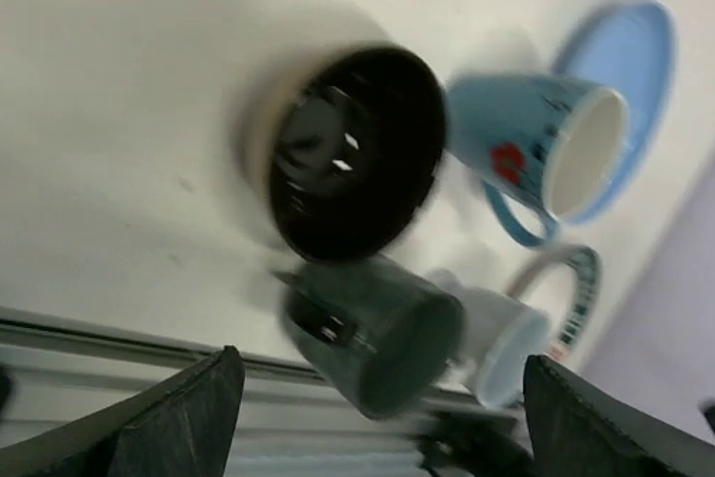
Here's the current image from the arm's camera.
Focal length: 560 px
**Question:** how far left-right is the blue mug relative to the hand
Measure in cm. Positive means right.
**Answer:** 7.9

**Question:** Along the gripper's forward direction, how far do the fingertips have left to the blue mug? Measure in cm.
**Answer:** 18.4

